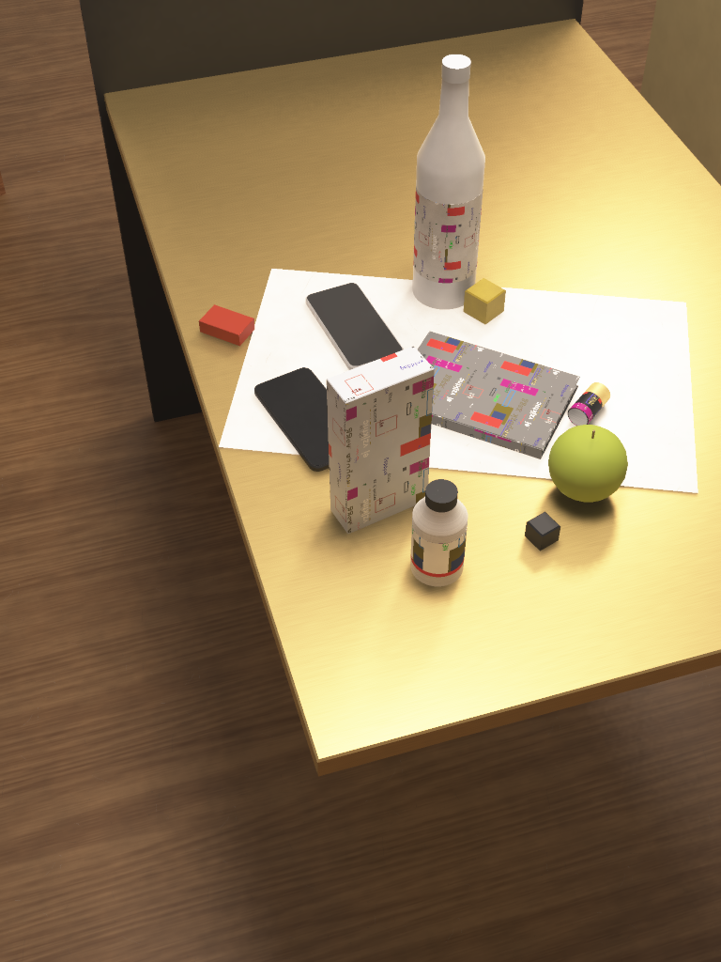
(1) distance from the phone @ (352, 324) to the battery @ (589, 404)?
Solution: Approximately 30 centimeters
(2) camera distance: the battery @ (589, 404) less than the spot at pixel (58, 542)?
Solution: Yes
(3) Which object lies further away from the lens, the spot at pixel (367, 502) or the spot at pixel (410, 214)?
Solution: The spot at pixel (410, 214)
